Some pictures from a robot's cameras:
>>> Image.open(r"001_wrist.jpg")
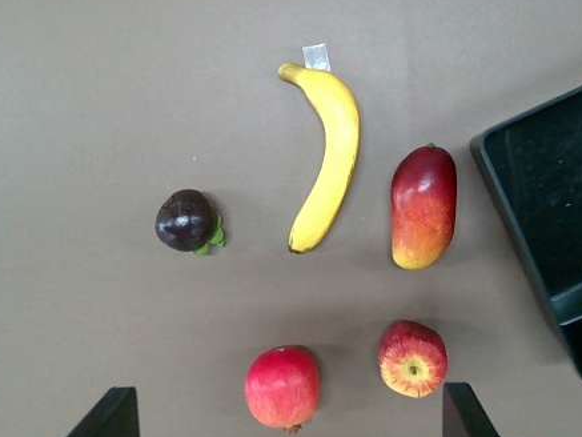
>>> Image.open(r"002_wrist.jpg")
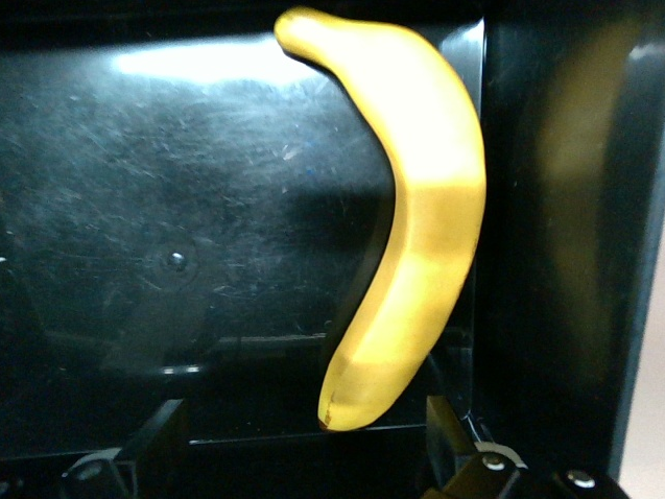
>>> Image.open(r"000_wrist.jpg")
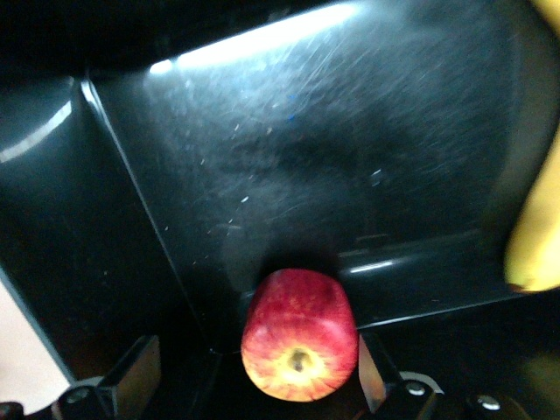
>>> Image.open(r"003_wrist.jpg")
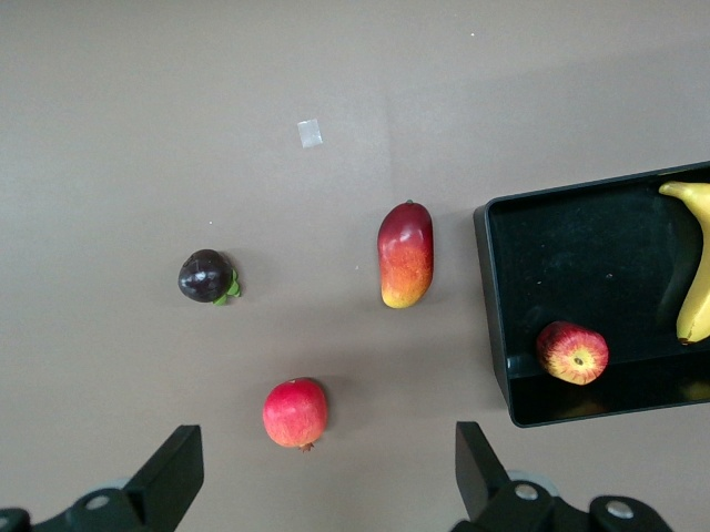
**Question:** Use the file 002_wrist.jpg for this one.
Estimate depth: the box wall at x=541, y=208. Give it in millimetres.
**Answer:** Depth: 150 mm.

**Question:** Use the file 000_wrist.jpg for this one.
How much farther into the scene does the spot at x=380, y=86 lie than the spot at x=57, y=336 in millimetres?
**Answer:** My estimate is 47 mm.

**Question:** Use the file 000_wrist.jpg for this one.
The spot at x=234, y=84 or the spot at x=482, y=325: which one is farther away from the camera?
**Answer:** The spot at x=482, y=325 sits farther back.

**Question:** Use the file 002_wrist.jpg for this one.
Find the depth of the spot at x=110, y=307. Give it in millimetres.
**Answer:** Approximately 208 mm.

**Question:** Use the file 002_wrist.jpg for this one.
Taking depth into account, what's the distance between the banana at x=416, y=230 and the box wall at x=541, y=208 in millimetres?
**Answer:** Around 48 mm, point to point.

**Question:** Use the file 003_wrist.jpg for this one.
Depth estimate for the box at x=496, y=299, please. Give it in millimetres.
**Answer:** It's roughly 440 mm from the lens.

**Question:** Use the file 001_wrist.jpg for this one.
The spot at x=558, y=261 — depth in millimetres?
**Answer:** 513 mm or so.

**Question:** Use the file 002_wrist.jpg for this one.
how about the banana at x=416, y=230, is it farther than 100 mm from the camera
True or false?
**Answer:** true

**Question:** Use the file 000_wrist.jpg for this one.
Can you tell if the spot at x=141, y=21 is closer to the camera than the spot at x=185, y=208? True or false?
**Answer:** true

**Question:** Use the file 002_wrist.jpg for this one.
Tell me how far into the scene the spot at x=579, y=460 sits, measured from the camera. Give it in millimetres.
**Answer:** The camera is 141 mm from the spot at x=579, y=460.

